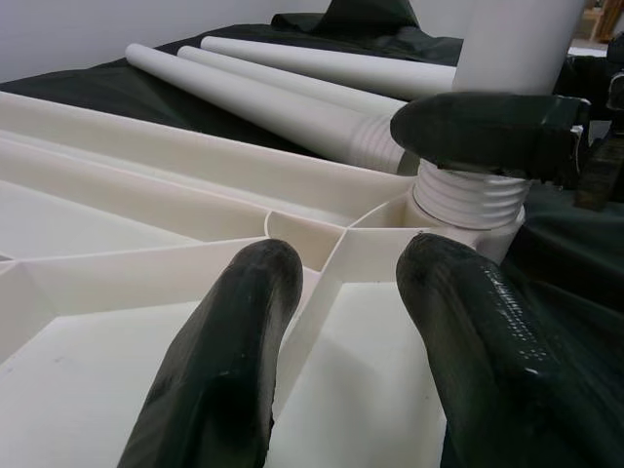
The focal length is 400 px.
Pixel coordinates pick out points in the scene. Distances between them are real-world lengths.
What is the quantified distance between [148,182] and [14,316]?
0.292 feet

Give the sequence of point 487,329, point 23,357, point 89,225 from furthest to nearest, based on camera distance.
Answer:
point 89,225
point 23,357
point 487,329

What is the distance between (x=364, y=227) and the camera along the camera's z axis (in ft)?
0.622

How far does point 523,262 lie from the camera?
186 millimetres

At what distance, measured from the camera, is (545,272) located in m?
0.180

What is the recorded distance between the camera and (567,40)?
5.35 inches

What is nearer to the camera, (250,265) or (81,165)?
(250,265)

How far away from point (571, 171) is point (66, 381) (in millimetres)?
193

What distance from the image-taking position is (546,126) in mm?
128

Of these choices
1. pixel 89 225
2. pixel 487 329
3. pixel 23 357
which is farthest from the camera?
pixel 89 225

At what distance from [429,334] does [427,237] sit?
0.073 ft

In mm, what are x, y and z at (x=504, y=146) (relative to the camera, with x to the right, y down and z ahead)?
(72, -33, 146)

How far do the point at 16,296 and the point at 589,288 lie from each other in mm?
239

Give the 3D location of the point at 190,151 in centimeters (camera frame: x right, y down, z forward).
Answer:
(-7.6, -5.1, 24.1)

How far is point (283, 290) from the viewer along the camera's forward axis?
0.085 meters

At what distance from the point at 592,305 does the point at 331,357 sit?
0.368 ft

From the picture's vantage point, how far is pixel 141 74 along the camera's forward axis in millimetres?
437

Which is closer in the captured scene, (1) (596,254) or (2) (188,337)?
(2) (188,337)

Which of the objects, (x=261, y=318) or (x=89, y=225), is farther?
(x=89, y=225)

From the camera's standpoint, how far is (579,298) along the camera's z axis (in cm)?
16.4

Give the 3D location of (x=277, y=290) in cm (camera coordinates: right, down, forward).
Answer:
(-0.7, 1.1, 7.9)

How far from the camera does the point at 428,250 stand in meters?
0.085

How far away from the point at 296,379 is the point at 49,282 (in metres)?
0.109
